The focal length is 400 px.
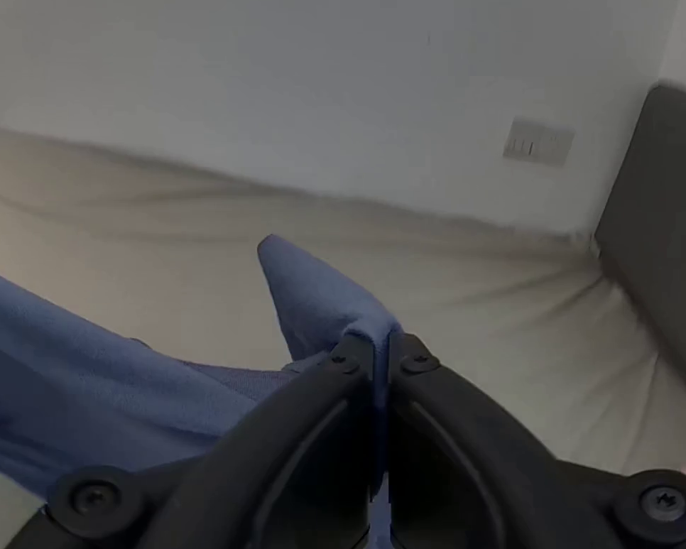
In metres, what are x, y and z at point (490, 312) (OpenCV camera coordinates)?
(0.268, 0.078, 0.720)

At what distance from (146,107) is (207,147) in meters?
0.21

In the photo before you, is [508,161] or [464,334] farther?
[508,161]

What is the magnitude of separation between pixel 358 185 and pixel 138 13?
2.426ft

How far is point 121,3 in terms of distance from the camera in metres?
0.78

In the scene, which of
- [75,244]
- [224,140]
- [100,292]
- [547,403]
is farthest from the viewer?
[224,140]

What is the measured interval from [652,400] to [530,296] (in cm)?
32.4

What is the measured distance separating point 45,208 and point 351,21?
2.717ft

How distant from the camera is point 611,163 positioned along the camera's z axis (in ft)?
2.95

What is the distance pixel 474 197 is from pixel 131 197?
85.9 centimetres

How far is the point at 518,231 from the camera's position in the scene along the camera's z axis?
96.6 cm

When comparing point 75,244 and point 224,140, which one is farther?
point 224,140

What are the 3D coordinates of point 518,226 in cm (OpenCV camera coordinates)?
(45.8, -11.0, 98.5)

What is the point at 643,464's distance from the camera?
1.504ft

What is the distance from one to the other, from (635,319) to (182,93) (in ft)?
3.93

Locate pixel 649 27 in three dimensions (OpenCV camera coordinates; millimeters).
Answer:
(759, -562, 657)

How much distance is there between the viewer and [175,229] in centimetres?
80.0

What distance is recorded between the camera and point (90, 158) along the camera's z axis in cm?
96.3

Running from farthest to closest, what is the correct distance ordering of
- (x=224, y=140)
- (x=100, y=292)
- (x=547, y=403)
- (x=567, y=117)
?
(x=224, y=140) > (x=567, y=117) > (x=100, y=292) > (x=547, y=403)

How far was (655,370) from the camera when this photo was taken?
602 millimetres

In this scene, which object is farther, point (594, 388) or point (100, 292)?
point (100, 292)

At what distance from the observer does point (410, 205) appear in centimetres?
100.5

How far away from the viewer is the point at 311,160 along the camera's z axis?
991 mm
